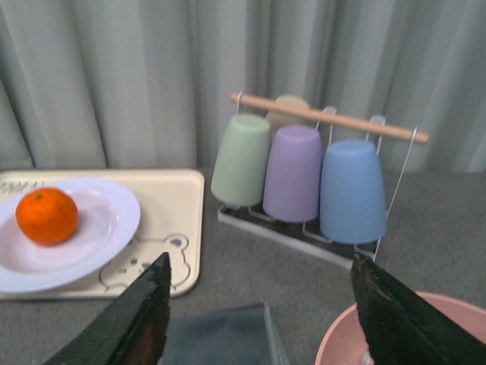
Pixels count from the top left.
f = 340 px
the plate at 2,259 depth from viewpoint: 435 mm
the orange at 46,211 depth from viewpoint: 439 mm
required jaw opening for the orange at 46,211: 81 mm
